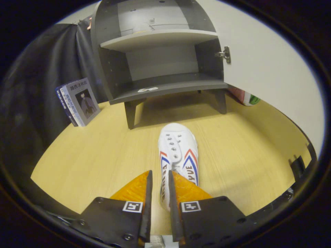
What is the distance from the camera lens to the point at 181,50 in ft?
1.515

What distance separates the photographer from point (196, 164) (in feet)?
0.594

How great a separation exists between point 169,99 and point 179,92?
0.308 feet

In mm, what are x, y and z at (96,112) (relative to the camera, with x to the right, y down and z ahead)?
(-370, -75, 521)

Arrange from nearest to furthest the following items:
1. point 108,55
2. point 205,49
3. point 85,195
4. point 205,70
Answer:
1. point 85,195
2. point 108,55
3. point 205,49
4. point 205,70

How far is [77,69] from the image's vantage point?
56.7 centimetres

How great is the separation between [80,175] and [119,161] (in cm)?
14.4

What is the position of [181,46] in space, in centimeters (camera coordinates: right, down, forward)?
(8.7, -45.7, 44.6)

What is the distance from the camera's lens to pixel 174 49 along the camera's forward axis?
1.489 feet

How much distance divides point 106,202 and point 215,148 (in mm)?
257

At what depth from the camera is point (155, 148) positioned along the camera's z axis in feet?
0.936

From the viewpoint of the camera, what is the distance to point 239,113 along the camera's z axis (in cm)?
35.8

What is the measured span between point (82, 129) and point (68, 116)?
5.13 inches

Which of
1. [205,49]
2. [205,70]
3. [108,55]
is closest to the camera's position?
[108,55]

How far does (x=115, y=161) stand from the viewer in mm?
262

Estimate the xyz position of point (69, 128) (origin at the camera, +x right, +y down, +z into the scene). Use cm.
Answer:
(-53.5, 2.2, 45.9)

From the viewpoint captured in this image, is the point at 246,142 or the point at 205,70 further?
the point at 205,70

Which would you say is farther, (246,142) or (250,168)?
(246,142)

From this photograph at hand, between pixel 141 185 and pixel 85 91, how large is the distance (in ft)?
1.841

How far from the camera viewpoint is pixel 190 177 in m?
0.157

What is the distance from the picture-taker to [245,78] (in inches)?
7.73

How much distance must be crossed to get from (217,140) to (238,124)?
0.114 m
